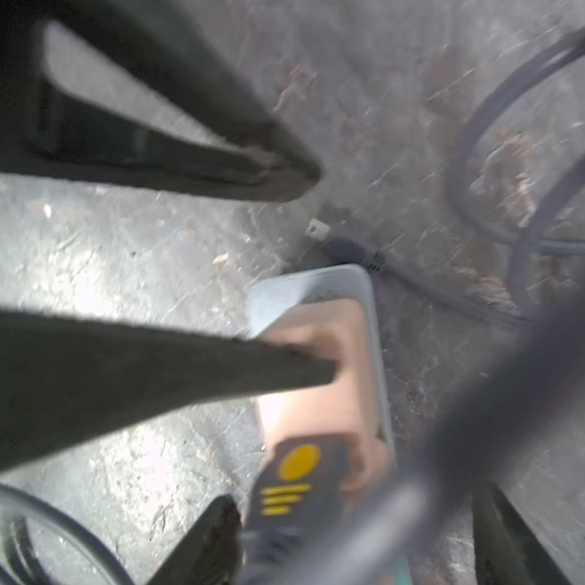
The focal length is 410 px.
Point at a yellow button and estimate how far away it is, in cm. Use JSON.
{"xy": [303, 458], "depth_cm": 9.2}
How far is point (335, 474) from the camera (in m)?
0.087
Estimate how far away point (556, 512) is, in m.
0.184
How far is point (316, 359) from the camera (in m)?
0.089
